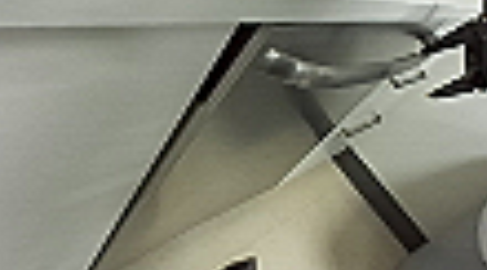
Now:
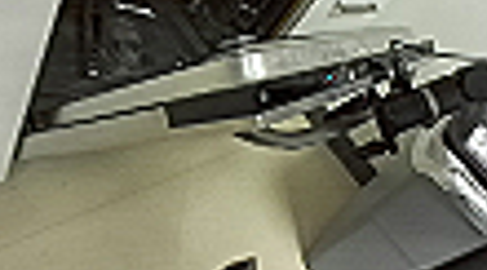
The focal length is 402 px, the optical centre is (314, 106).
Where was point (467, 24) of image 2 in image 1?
out of view
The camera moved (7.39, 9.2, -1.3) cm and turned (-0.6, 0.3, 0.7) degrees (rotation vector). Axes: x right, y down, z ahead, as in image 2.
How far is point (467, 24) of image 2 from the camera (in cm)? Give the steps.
Same point in image 1: out of view, so can't triangulate
Depth ≈ 143.2 cm
